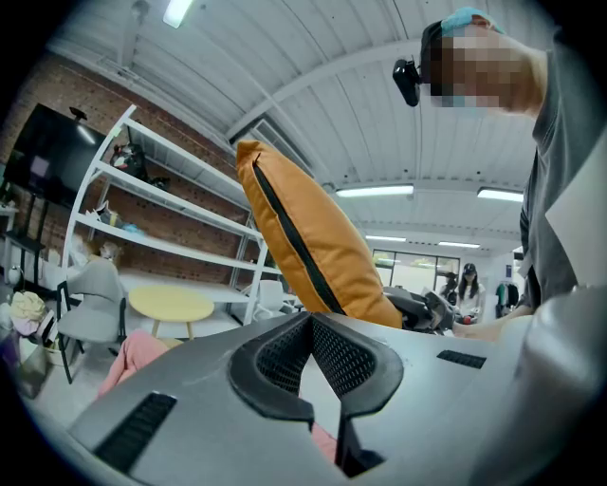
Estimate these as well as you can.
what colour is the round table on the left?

the round table is yellow.

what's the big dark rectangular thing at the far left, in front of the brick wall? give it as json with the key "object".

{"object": "tv screen"}

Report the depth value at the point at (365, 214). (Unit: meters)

The depth is 3.65m.

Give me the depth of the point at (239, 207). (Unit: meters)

I'd estimate 2.12m.

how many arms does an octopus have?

an octopus has eight arms.

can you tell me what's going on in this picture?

it's a wide fisheye view past a black gripper, showing an orange pillow with a dark zipper, a person in a cap on the right, and a big room with white shelves, a chair and a brick wall behind.

